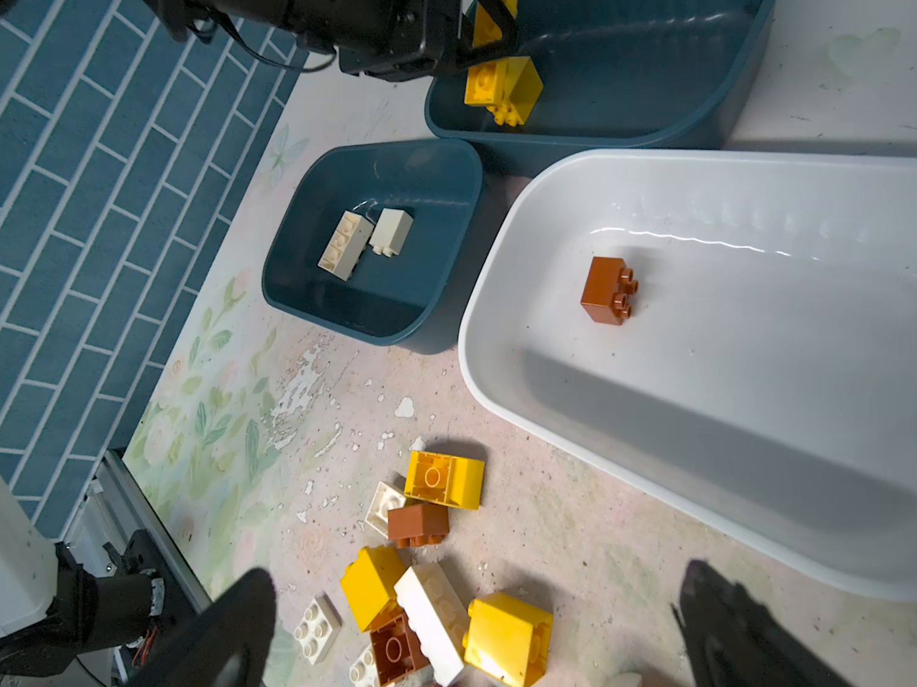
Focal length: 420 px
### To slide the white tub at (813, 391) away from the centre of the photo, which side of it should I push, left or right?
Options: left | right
left

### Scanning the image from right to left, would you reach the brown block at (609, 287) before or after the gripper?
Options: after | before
before

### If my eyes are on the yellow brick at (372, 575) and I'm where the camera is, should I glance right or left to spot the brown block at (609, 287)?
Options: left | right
right

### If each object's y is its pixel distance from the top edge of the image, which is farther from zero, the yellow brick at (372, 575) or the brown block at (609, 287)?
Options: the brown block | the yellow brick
the yellow brick

